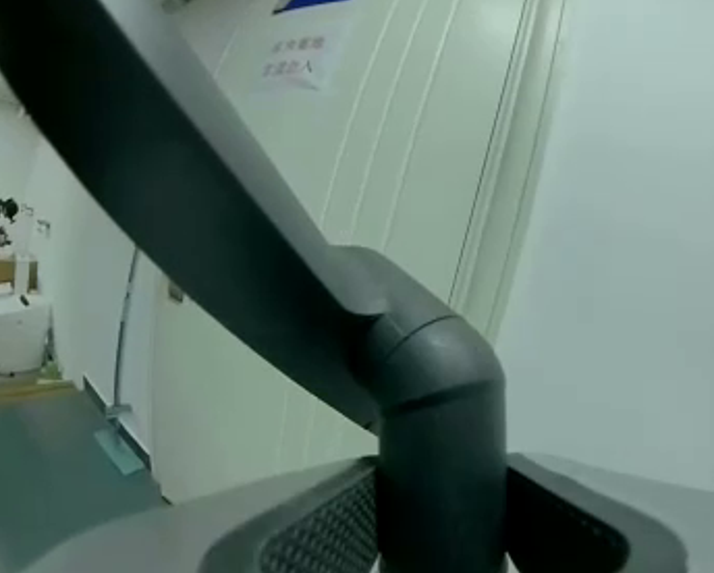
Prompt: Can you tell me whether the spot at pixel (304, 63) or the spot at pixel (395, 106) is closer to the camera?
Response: Going with the spot at pixel (395, 106).

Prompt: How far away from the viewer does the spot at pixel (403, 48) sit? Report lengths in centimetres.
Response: I'd estimate 65.5cm.

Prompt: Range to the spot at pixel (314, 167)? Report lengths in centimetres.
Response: The spot at pixel (314, 167) sits about 74.4cm away.

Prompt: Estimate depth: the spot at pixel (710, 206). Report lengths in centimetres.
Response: Close to 32.6cm.

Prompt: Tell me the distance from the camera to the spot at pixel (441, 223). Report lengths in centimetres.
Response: I'd estimate 59.0cm.

